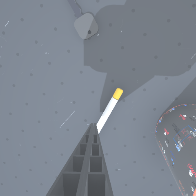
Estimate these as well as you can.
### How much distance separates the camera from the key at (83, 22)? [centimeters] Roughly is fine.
It's about 18 centimeters away.

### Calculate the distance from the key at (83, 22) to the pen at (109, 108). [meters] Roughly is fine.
I get 0.10 meters.

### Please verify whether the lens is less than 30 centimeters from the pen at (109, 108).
yes

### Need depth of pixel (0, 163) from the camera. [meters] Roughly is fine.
The camera is 0.25 meters from pixel (0, 163).

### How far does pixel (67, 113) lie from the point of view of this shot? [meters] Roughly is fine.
About 0.22 meters.

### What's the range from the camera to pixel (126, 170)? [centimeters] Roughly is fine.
23 centimeters from the camera.

